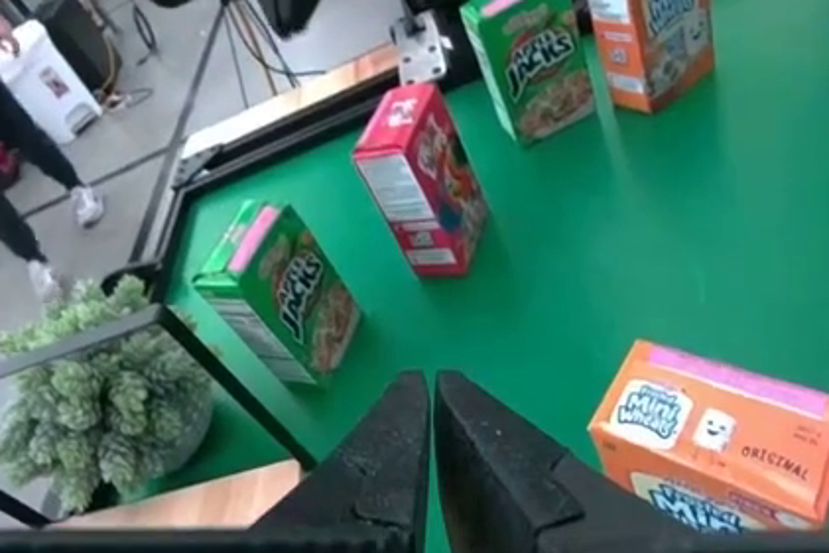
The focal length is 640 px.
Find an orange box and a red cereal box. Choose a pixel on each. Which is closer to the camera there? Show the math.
Orange box: at (723, 439), depth ≈ 19.7 cm
Red cereal box: at (412, 162), depth ≈ 40.6 cm
Compare the depths: 19.7 < 40.6
Answer: orange box
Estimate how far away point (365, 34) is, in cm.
302.3
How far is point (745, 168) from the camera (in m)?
0.42
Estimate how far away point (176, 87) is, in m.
3.65
